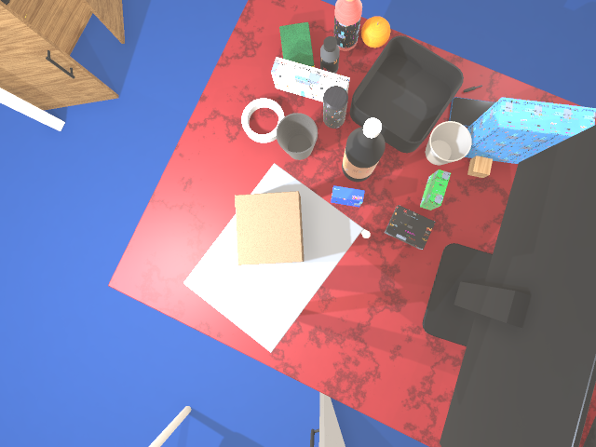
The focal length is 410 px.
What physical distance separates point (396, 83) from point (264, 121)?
33.6 cm

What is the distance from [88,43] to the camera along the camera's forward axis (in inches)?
70.13

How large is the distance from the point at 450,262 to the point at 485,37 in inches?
47.17

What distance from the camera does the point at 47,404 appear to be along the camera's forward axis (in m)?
1.657

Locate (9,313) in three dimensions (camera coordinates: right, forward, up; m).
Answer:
(-1.197, 1.699, -0.373)

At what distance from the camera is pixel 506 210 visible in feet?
2.875

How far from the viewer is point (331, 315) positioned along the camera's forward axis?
0.962 metres

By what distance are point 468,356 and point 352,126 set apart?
576mm

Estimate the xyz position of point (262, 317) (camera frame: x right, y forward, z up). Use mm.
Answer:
(-60, 683, -156)

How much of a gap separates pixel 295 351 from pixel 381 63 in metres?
0.720

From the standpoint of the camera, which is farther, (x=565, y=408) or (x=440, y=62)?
(x=440, y=62)

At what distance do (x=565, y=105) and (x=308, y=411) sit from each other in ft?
4.413

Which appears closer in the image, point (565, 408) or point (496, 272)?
point (565, 408)

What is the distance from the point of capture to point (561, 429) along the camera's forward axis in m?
0.507

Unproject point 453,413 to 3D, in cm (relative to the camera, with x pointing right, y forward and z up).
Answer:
(31.5, 82.5, -38.2)

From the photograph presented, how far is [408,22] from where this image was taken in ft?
5.588

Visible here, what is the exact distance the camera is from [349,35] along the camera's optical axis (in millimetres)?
946

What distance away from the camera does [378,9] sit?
1.716 m

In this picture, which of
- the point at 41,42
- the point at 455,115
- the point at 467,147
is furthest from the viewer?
the point at 41,42

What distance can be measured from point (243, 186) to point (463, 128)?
51.9 cm

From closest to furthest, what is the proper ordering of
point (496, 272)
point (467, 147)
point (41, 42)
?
point (496, 272) < point (467, 147) < point (41, 42)

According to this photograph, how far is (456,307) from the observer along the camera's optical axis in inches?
36.89

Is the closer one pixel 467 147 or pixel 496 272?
pixel 496 272
